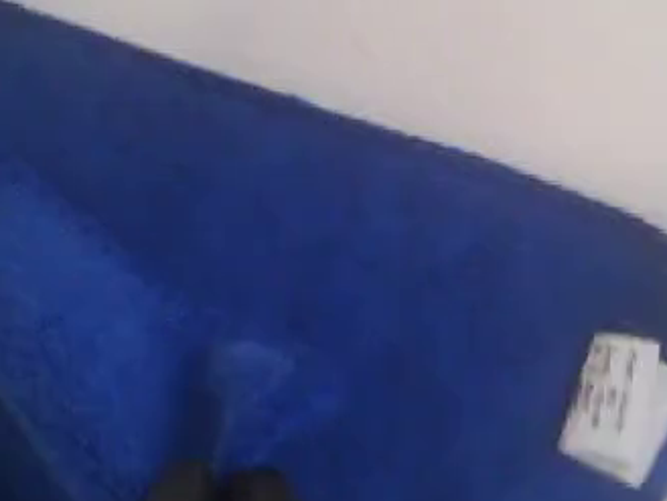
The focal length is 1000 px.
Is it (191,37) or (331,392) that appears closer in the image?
(331,392)

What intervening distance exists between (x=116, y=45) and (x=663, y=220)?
15.0 cm

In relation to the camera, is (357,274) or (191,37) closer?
(357,274)

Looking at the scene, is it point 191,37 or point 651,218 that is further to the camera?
point 191,37

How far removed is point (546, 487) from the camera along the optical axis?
0.214m

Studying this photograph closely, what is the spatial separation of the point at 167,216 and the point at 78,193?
2.8 centimetres

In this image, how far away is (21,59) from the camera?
28.3 centimetres

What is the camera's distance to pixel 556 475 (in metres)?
0.214

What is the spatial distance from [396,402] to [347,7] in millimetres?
103

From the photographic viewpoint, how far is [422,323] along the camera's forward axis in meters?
0.230

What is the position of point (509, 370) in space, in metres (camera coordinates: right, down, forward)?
(0.038, 0.026, 0.222)

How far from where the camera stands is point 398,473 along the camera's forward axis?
0.222m

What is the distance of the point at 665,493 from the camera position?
0.685ft

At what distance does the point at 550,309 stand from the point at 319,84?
82mm

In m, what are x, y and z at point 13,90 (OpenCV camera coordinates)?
(-0.091, -0.046, 0.279)

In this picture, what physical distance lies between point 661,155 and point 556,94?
27 millimetres

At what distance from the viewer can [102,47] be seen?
278 millimetres

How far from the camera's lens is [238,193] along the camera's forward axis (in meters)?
0.252

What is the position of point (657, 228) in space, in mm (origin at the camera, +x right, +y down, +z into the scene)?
(68, -5, 224)

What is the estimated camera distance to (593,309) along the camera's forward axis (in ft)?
0.727

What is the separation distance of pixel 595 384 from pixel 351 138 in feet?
0.266
